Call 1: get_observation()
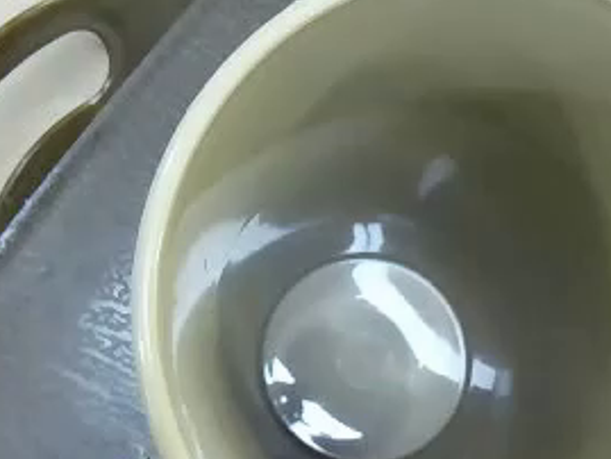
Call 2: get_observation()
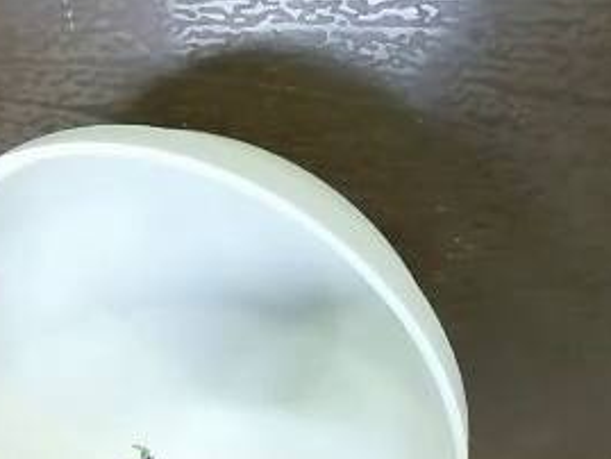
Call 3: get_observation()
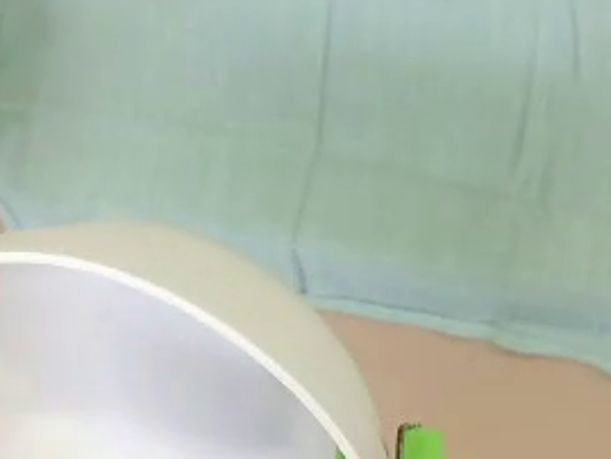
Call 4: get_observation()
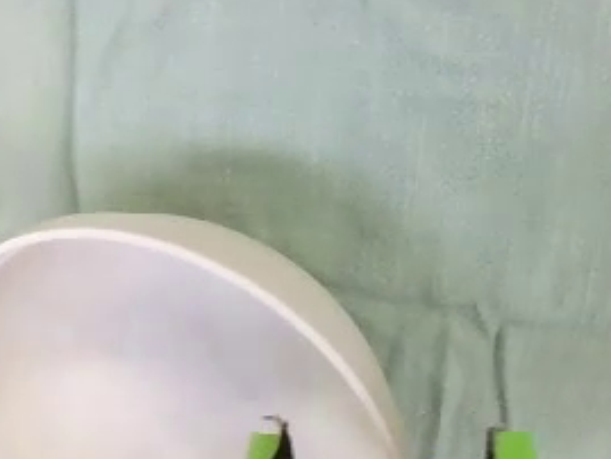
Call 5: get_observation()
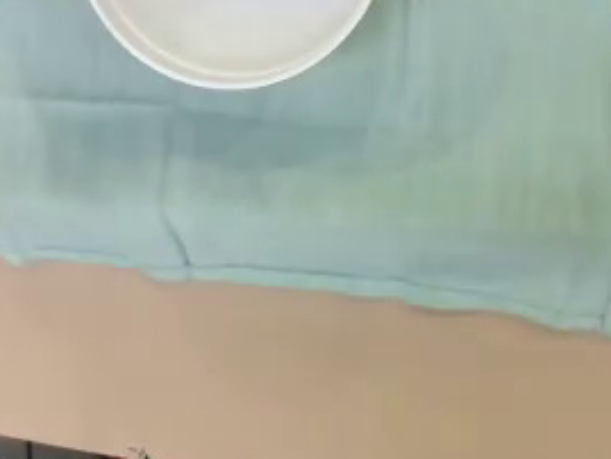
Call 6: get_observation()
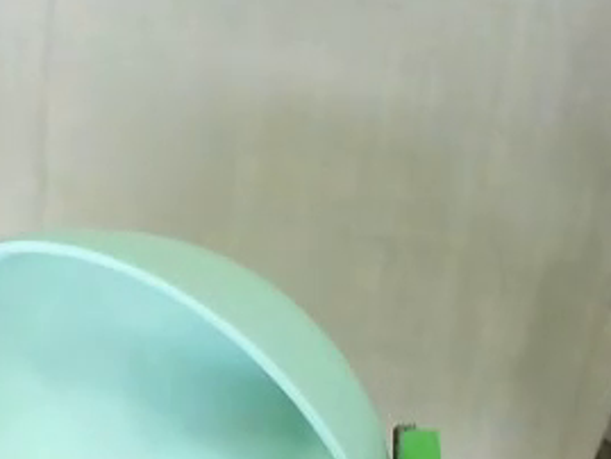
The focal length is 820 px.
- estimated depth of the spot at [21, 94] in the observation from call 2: 0.18m
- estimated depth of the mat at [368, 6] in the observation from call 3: 0.37m
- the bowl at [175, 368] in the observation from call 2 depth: 0.18m
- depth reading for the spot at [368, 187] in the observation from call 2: 0.17m
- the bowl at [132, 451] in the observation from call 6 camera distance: 0.18m
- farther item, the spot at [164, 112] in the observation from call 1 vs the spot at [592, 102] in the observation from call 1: the spot at [164, 112] in the observation from call 1
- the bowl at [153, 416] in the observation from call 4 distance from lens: 0.19m
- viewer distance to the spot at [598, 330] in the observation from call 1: 0.14m
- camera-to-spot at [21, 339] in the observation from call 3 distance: 0.17m
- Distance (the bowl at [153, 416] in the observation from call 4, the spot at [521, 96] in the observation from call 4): 0.11m
